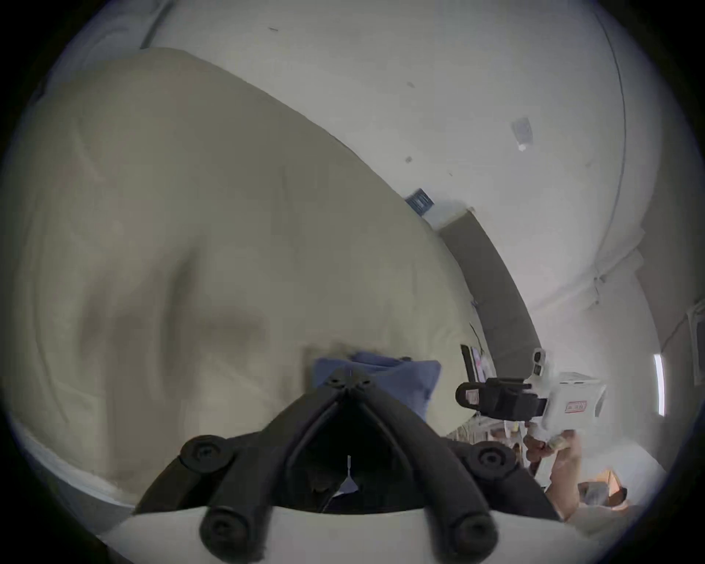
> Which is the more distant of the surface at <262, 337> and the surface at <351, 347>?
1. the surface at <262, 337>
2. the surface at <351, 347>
2
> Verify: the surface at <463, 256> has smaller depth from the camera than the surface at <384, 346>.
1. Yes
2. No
2
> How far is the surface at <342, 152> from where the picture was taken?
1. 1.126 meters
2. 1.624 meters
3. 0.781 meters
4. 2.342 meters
3
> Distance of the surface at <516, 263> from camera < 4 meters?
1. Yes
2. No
1
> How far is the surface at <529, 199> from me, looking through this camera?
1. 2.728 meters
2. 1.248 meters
2
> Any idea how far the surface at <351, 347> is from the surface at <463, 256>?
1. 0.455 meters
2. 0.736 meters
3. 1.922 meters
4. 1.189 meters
4
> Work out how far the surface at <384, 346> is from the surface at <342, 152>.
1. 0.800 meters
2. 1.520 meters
1
